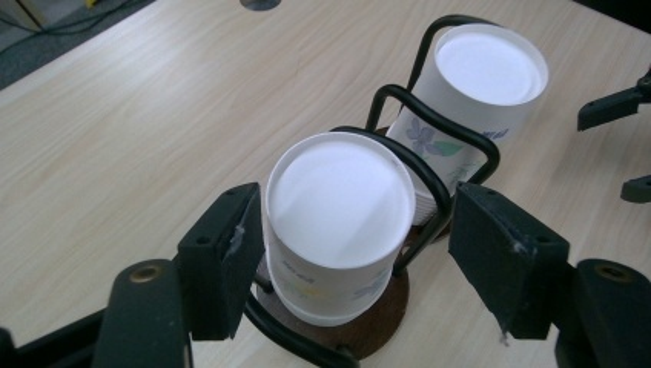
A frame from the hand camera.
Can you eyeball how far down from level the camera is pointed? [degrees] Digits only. 63
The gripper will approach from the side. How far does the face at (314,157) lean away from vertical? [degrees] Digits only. 85
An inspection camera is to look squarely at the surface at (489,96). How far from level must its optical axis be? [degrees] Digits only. 81
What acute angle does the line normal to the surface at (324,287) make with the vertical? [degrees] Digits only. 81
